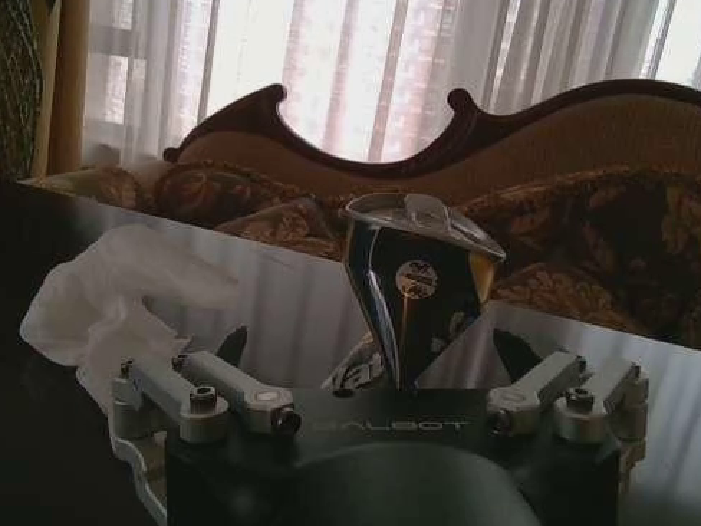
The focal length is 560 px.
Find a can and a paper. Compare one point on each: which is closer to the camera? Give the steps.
Can: pixel (408, 288), depth ≈ 16.5 cm
Paper: pixel (127, 292), depth ≈ 23.6 cm
Compare the depths: 16.5 < 23.6
Closer: can
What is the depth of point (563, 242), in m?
1.278
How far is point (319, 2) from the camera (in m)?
2.181
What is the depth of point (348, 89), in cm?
221.6
